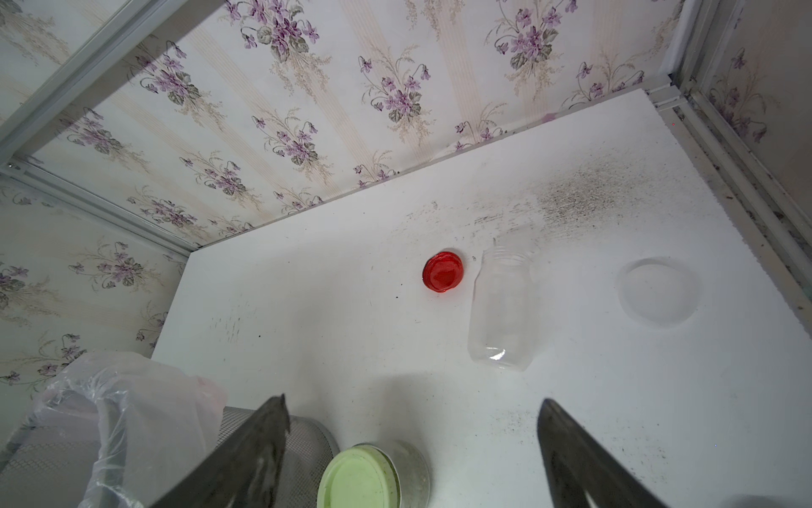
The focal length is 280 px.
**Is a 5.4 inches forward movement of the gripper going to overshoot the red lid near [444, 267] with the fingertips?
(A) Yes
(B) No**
(B)

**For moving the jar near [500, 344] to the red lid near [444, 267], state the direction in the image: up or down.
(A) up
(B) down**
(A)

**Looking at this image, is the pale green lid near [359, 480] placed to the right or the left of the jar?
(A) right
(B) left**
(B)

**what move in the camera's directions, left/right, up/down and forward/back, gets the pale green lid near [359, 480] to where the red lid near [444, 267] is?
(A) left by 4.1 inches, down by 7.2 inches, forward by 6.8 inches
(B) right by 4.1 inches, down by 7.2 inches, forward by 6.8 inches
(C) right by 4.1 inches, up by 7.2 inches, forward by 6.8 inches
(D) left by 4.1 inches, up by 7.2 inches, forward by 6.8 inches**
(C)

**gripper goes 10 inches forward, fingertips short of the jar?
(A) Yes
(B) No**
(B)

